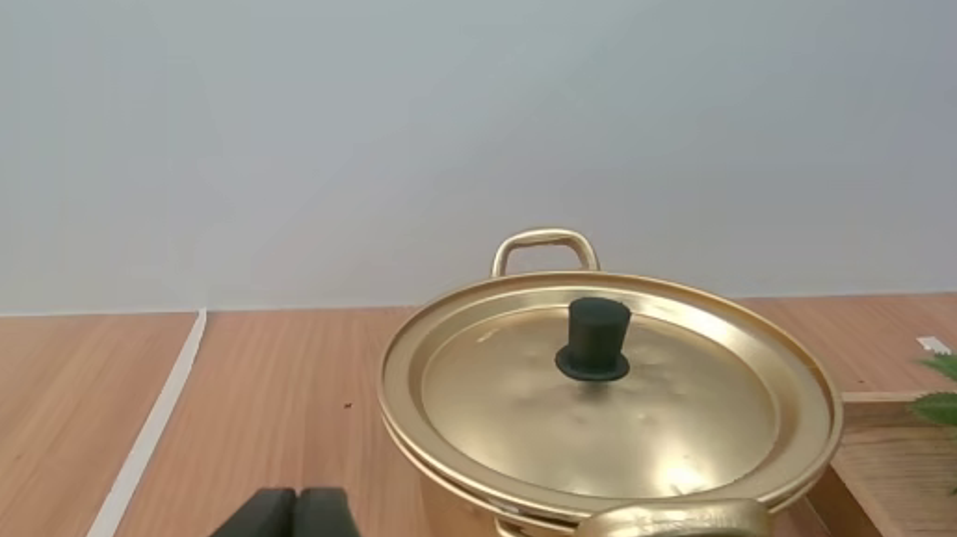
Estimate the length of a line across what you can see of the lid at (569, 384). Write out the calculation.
True size ≈ 16.9 cm
Endpoints: (416, 316), (805, 489)
Apparent size = √((805 − 416)² + (489 − 316)²) = 426 px
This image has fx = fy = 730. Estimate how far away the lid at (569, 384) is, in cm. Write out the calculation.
Distance from the camera = focal length × true size ÷ apparent size = 730 × 16.9 ÷ 426 = 29.0 cm
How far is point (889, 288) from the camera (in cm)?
48.0
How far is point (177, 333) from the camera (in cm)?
48.6
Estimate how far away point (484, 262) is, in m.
0.485
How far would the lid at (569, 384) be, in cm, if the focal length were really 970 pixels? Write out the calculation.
Distance from the camera = focal length × true size ÷ apparent size = 970 × 16.9 ÷ 426 = 38.5 cm
